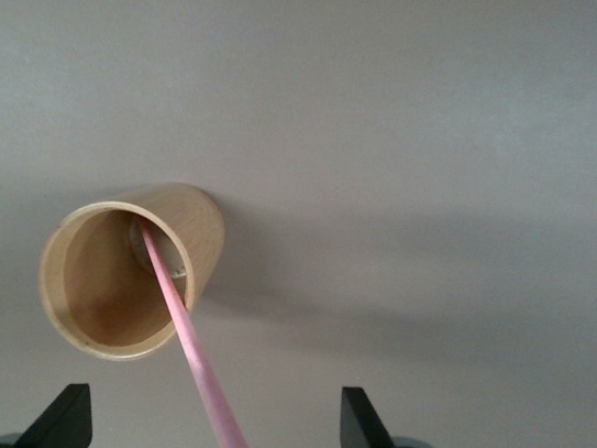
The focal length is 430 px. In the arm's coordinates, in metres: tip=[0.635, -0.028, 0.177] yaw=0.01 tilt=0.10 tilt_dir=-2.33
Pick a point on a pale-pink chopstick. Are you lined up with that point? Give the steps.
Pale-pink chopstick: pixel (229, 436)
Spot straight below the gripper: (219, 395)
Gap right in the picture ~ 0.005 m
Gap up in the picture ~ -0.004 m
Picture right, in the arm's axes = (cos(yaw), sin(yaw)) = (cos(0.01), sin(0.01)) = (1.000, 0.010)
Picture up, in the arm's axes = (-sin(yaw), cos(yaw)) = (-0.010, 1.000)
Move = gap right * picture right + gap up * picture up = 0.005 * (1.000, 0.010) + (-0.004) * (-0.010, 1.000) = (0.005, -0.004) m
Target = tip + move = (0.635, -0.028) + (0.005, -0.004) = (0.640, -0.032) m
Distance to move = sqrt(0.005**2 + (-0.004)**2) = 0.006 m
Lined up (within 0.02 m)? 0.006 < 0.02, so yes
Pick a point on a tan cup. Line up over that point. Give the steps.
Tan cup: pixel (99, 288)
Spot straight below the gripper: (219, 395)
Gap right in the picture ~ -0.089 m
Gap up in the picture ~ 0.011 m
Picture right, in the arm's axes = (cos(yaw), sin(yaw)) = (cos(0.01), sin(0.01)) = (1.000, 0.010)
Picture up, in the arm's axes = (-sin(yaw), cos(yaw)) = (-0.010, 1.000)
Move = gap right * picture right + gap up * picture up = -0.089 * (1.000, 0.010) + 0.011 * (-0.010, 1.000) = (-0.089, 0.010) m
Target = tip + move = (0.635, -0.028) + (-0.089, 0.010) = (0.546, -0.018) m
Distance to move = sqrt((-0.089)**2 + 0.010**2) = 0.090 m
Already lined up (within 0.02 m)? 0.090 >= 0.02, so no
